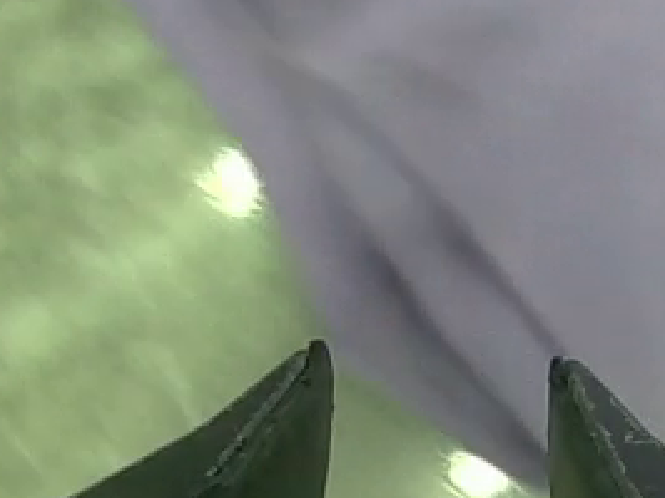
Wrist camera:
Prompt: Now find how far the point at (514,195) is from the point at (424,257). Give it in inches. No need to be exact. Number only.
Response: 1

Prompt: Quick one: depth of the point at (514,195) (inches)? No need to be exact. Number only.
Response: 9

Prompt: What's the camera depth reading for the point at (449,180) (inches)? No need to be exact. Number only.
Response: 9

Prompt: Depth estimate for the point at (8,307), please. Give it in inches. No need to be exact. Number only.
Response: 9

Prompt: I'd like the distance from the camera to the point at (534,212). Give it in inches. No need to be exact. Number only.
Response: 9

